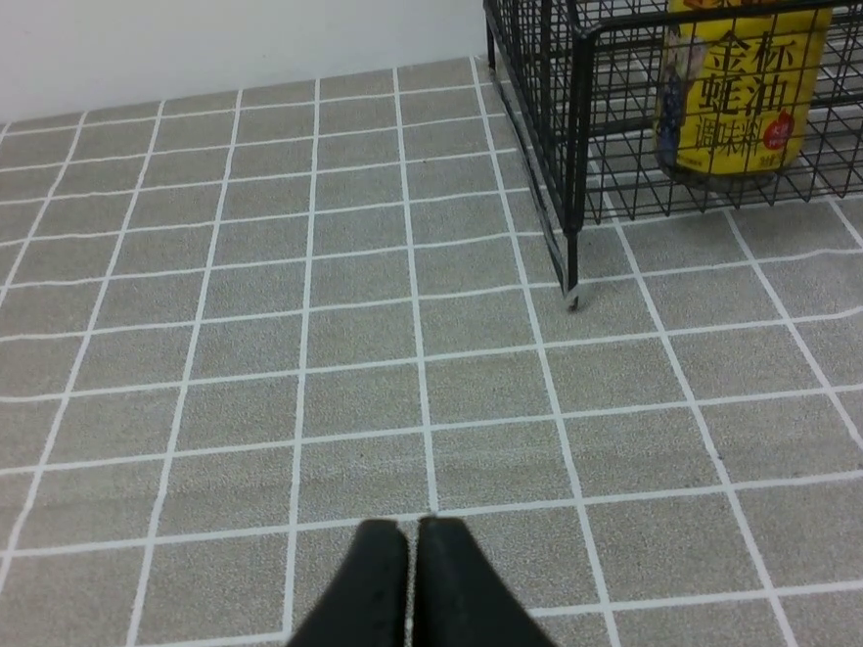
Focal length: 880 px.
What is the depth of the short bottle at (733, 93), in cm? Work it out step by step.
Real size: about 6.2 cm
Edge pixels: (661, 85), (810, 102)
Size in pixels = sqrt((810 - 661)^2 + (102 - 85)^2) = 150 px
Distance from the camera = focal length * real size / size in pixels = 880 * 6.2 / 150 = 36.4 cm
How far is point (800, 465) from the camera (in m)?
0.297
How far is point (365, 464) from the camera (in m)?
0.314
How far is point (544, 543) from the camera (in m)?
0.282
